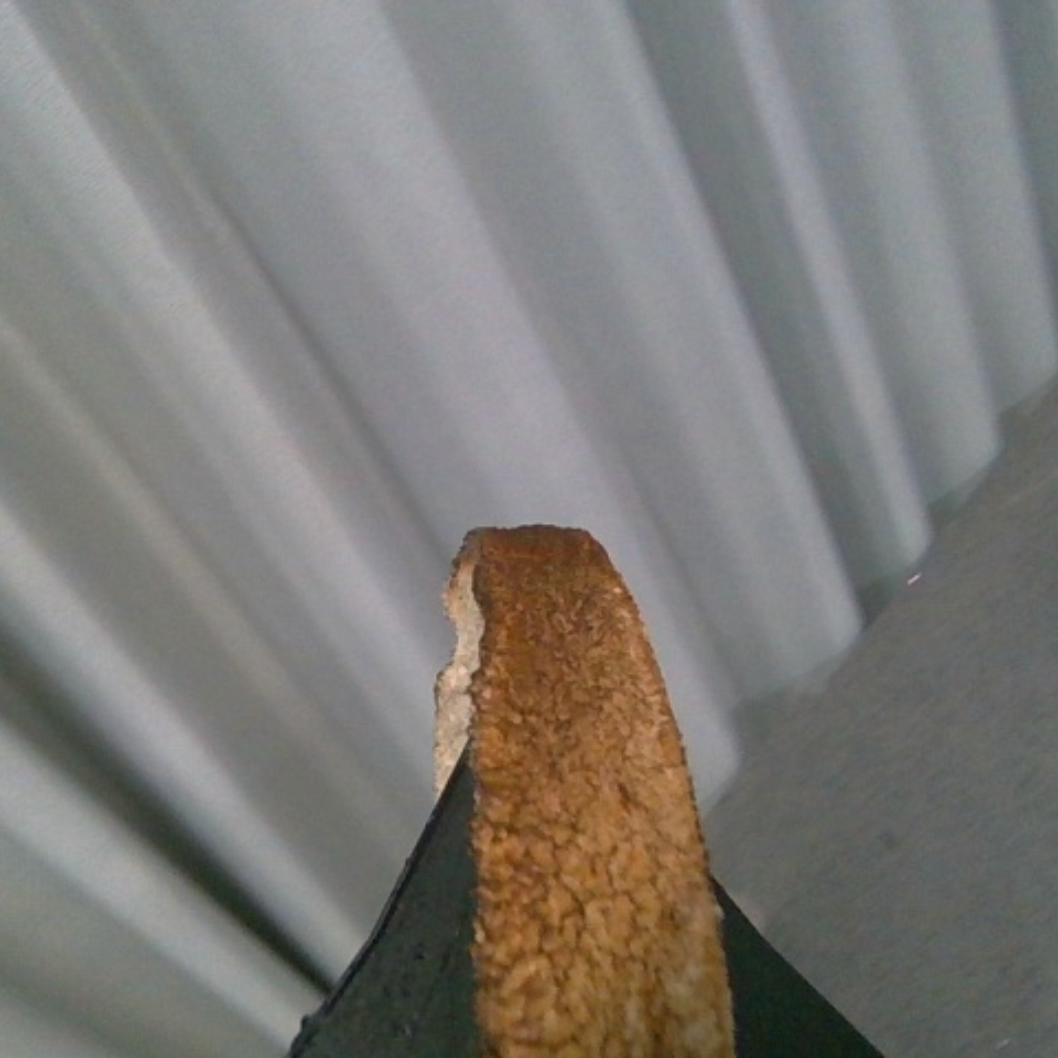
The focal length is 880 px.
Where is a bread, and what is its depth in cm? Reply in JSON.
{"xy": [596, 948], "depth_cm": 6.4}
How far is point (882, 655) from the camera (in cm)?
62.3
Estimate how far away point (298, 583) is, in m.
0.444
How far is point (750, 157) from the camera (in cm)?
51.3
